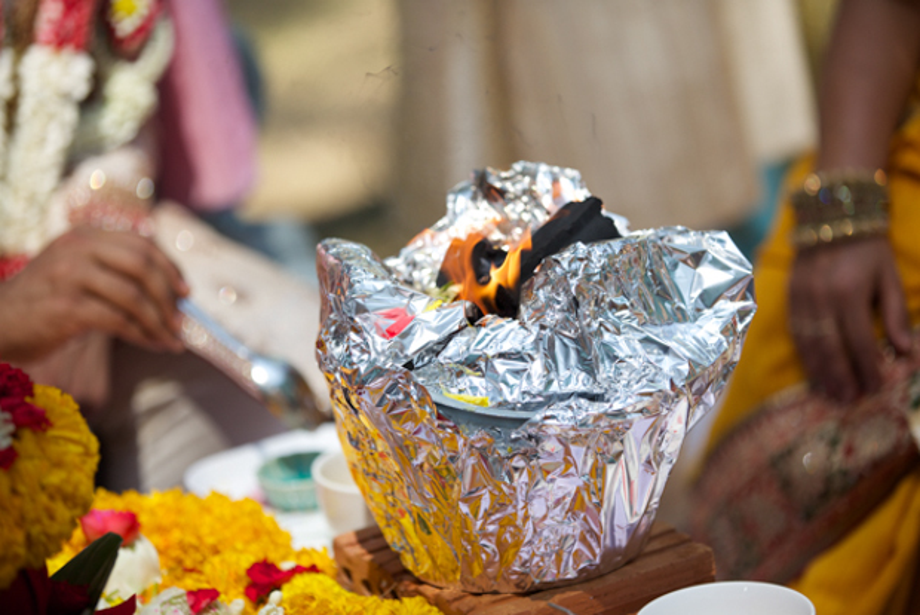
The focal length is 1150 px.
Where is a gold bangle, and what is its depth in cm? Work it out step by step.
Pixel: (840, 207)
Opposite edges: (793, 230), (886, 192)
Apparent span = √((886 − 793)² + (230 − 192)²) = 100 px
Actual span ≈ 8.3 cm
Depth = focal length × actual span / apparent span = 1150 × 8.3 / 100 = 95.5 cm
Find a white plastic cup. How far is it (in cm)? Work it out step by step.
Pixel: (339, 493)
Opposite edges: (322, 453), (353, 531)
Apparent span = √((353 − 322)² + (531 − 453)²) = 84 px
Actual span ≈ 5.4 cm
Depth = focal length × actual span / apparent span = 1150 × 5.4 / 84 = 73.9 cm
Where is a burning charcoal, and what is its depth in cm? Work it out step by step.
Pixel: (518, 262)
Opposite edges: (439, 285), (604, 216)
Apparent span = √((604 − 439)² + (285 − 216)²) = 179 px
Actual span ≈ 9.9 cm
Depth = focal length × actual span / apparent span = 1150 × 9.9 / 179 = 63.6 cm
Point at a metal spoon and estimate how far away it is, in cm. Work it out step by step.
Pixel: (251, 369)
Opposite edges: (178, 308), (321, 422)
Apparent span = √((321 − 178)² + (422 − 308)²) = 183 px
Actual span ≈ 14.5 cm
Depth = focal length × actual span / apparent span = 1150 × 14.5 / 183 = 91.1 cm
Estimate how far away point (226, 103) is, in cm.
133.6
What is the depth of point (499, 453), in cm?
57.5
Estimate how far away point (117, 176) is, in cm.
111.8
